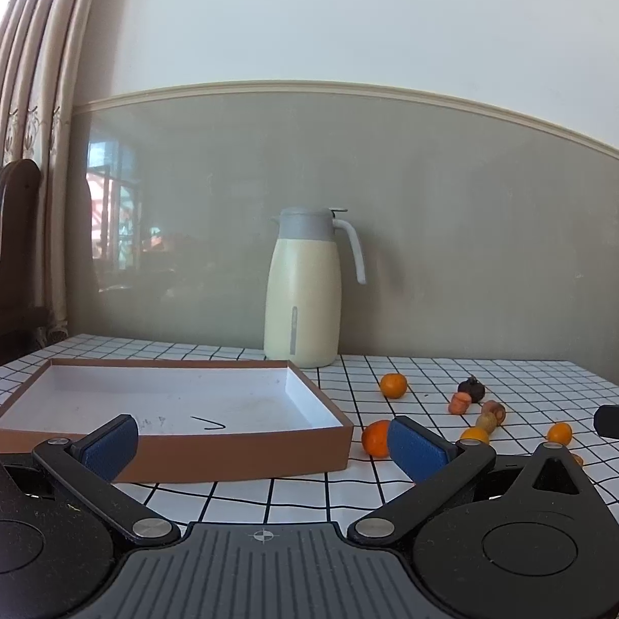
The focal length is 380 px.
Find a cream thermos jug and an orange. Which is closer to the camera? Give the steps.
Cream thermos jug: pixel (302, 314), depth ~ 62.6 cm
Orange: pixel (375, 435), depth ~ 34.9 cm
Compare the depths: 34.9 < 62.6
Answer: orange
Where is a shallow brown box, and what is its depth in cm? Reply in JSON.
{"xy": [208, 419], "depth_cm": 42.8}
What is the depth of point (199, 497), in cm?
28.5
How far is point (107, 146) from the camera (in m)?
0.760
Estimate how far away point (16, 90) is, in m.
0.664
